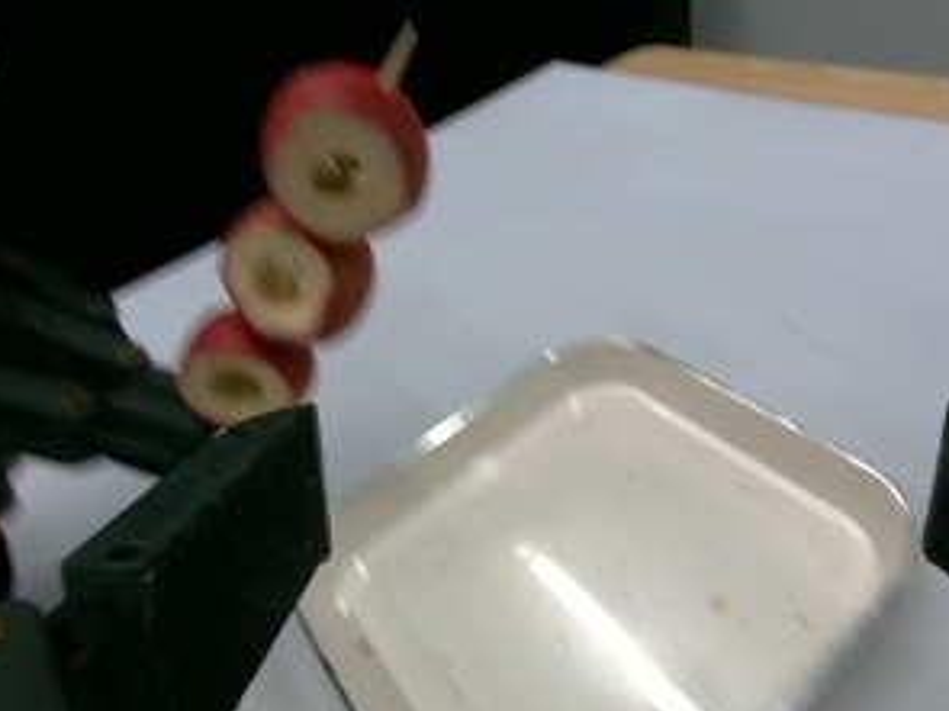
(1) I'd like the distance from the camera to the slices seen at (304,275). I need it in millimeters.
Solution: 146 millimeters.
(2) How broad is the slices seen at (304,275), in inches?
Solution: 1.2 inches.
